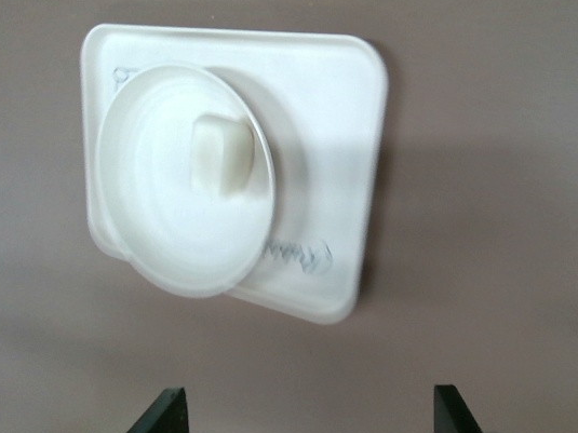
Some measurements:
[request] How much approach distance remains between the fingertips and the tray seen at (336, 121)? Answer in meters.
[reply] 0.171 meters
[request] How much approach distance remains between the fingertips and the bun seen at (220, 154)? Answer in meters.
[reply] 0.201 meters
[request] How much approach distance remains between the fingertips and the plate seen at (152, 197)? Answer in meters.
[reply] 0.256 meters
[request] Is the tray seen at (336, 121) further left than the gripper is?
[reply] nope
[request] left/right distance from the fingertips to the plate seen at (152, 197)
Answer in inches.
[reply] 6.7 inches to the left
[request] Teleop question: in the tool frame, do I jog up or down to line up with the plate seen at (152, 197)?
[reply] up
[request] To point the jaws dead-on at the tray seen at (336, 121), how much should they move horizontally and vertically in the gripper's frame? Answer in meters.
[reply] 0.011 meters to the right; 0.132 meters up
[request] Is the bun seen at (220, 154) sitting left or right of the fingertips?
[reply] left
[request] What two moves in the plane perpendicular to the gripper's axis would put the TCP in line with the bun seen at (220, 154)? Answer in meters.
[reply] 0.086 meters to the left; 0.110 meters up
